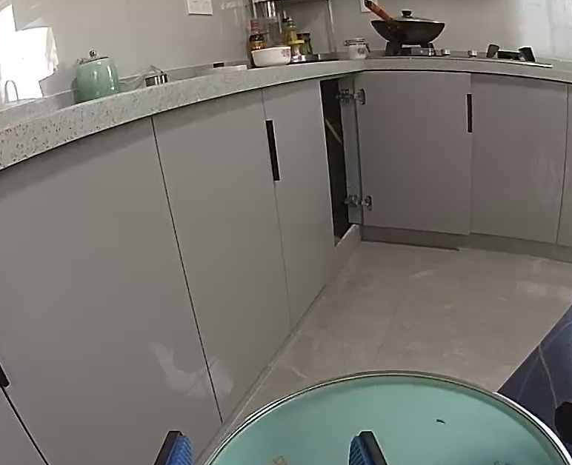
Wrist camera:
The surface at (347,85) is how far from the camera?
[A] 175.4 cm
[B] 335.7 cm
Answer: [A] 175.4 cm
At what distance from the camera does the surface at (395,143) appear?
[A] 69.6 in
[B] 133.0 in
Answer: [A] 69.6 in
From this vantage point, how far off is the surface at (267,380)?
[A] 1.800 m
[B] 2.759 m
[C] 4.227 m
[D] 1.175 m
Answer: [D] 1.175 m
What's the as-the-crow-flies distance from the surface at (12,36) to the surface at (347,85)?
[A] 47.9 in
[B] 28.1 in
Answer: [A] 47.9 in
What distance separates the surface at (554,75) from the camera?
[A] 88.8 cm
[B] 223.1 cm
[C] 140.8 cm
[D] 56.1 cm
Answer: [C] 140.8 cm
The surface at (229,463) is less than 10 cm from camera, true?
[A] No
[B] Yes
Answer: [A] No
